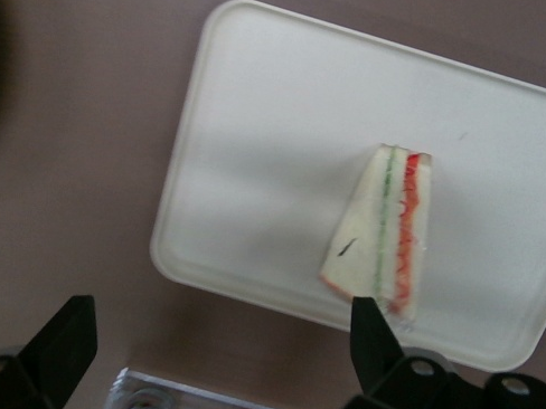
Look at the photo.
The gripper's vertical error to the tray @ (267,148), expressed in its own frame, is 3 cm up.
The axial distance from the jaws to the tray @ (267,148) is 24 cm.
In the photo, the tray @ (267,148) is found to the right of the gripper.
